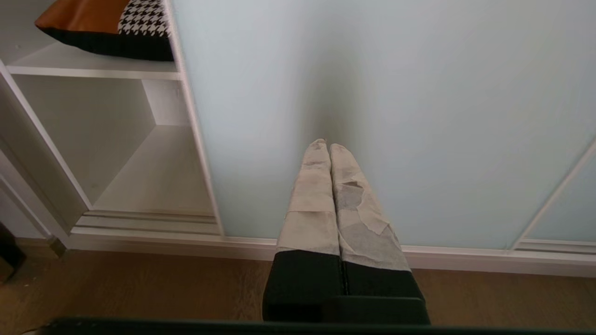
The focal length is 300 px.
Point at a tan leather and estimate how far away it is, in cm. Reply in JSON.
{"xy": [75, 15], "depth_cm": 62.2}
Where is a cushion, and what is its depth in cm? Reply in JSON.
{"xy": [112, 27], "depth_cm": 60.6}
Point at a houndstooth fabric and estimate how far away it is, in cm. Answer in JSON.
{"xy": [143, 21], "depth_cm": 58.8}
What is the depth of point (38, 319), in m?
0.73
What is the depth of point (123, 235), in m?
0.84
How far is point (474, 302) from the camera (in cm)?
77.6
